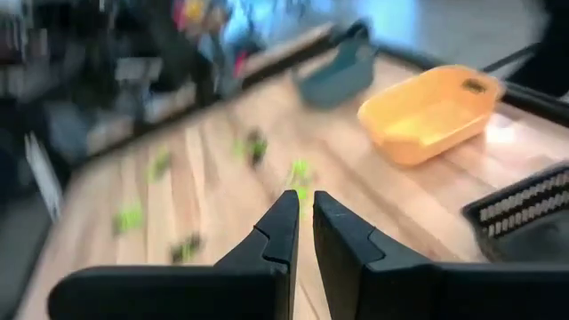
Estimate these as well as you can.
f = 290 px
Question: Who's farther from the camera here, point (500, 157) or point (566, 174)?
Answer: Point (500, 157)

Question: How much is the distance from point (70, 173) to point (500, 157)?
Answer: 77.2 cm

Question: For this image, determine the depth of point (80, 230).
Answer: 44.6 cm

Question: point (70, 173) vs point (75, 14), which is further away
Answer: Point (70, 173)

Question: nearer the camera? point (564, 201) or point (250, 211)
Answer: Point (564, 201)

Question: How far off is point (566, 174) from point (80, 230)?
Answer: 60.2 cm

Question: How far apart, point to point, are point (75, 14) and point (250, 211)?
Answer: 27.2 cm

